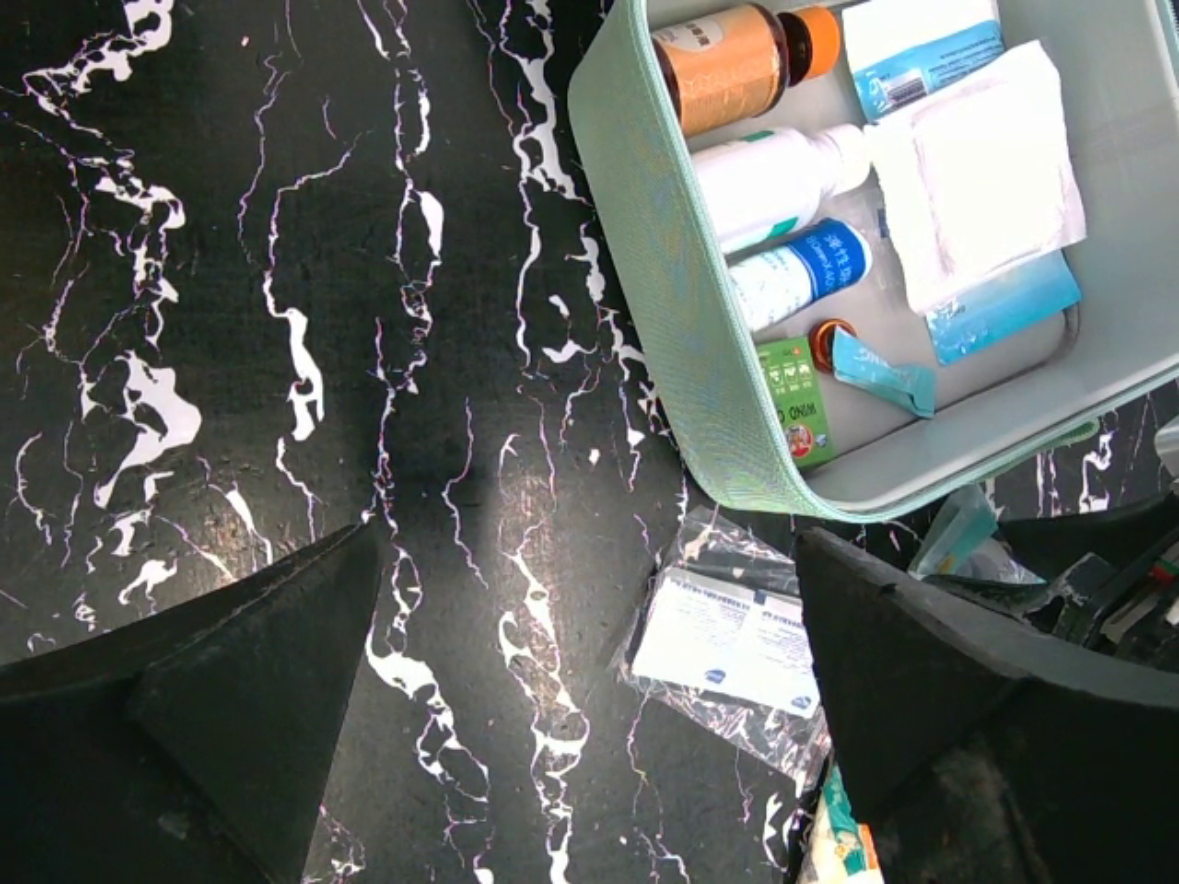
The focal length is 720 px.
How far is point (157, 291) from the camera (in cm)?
27.1
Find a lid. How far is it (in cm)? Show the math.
Position in the image: (850, 139)
Opposite edges: (843, 127), (853, 188)
Size in pixels = √((853 − 843)² + (188 − 127)²) = 62 px
Real size ≈ 2.6 cm
Depth = focal length × real size ÷ size in pixels = 720 × 2.6 ÷ 62 = 30.2 cm
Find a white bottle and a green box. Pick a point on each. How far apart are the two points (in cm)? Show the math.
White bottle: pixel (767, 183), depth ≈ 29.2 cm
Green box: pixel (787, 367), depth ≈ 32.1 cm
Offset in the image plane ≈ 7.4 cm
Depth offset = 32.1 − 29.2 = 2.9 cm
Distance = √(offset in the image plane² + depth offset²) = √(7.4² + 2.9²) = 7.9 cm
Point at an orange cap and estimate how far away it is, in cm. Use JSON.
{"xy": [820, 54], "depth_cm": 30.8}
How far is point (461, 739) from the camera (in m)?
0.304
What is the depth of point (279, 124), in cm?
28.3
